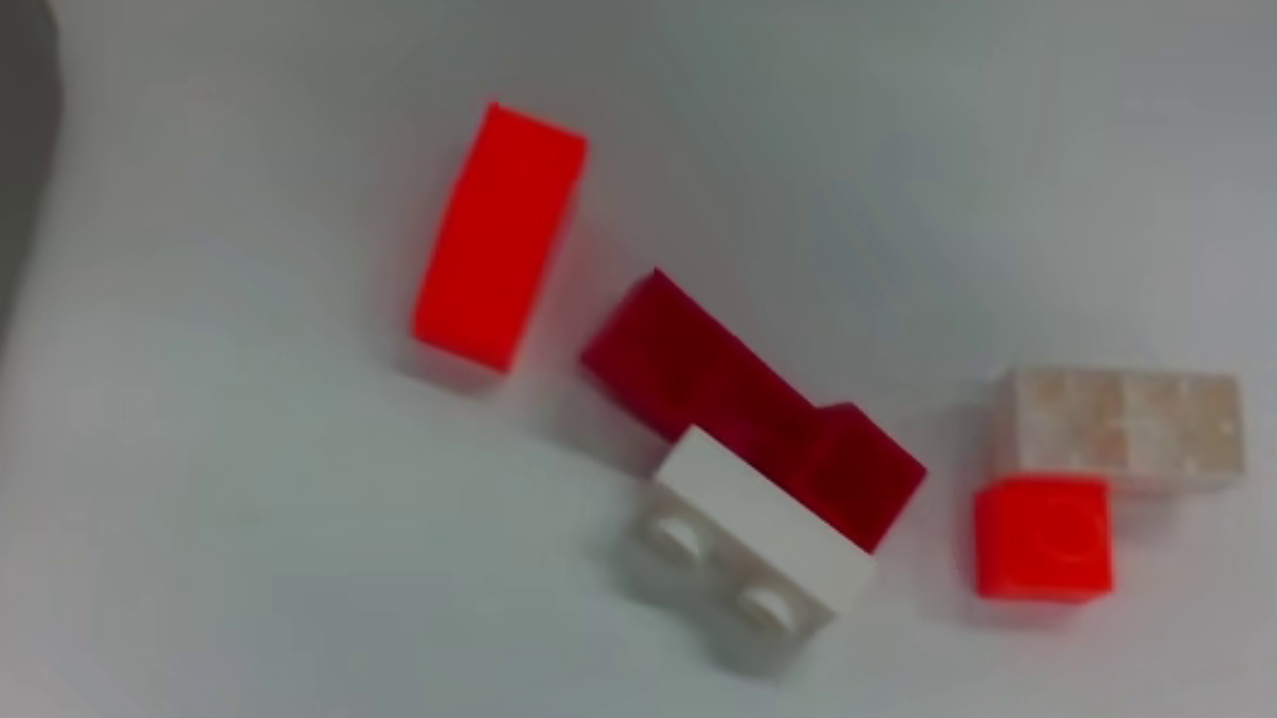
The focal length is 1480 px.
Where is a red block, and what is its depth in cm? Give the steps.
Location: (512, 195)
Endpoints: (454, 355), (538, 123)
Apparent size = √((538 − 454)² + (355 − 123)²) = 247 px
True size ≈ 3.5 cm
Depth = focal length × true size / apparent size = 1480 × 3.5 / 247 = 21.0 cm
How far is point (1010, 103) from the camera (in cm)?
23.4
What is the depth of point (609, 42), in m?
0.24
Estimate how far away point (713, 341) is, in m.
0.21
